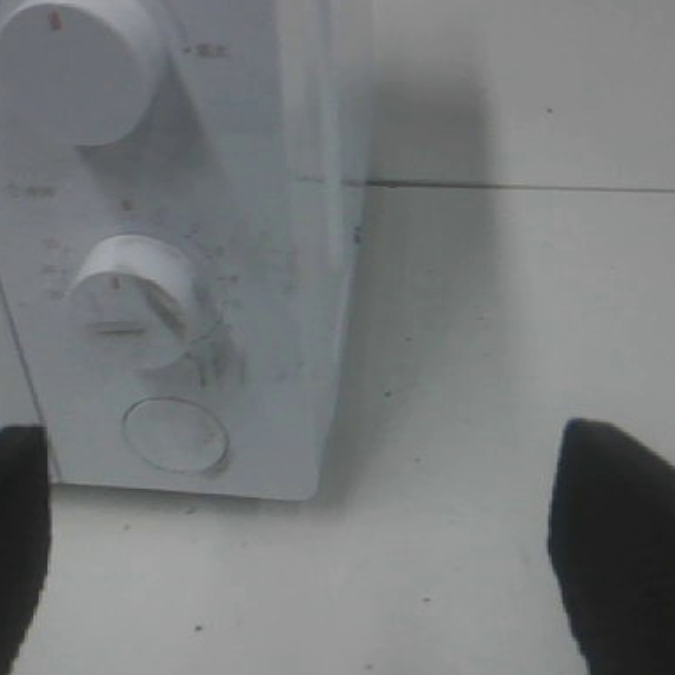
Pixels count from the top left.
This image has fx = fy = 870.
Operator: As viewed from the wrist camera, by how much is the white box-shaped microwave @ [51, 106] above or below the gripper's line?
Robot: 31 mm up
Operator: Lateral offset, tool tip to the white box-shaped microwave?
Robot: 57 mm left
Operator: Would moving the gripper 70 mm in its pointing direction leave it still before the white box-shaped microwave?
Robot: Yes
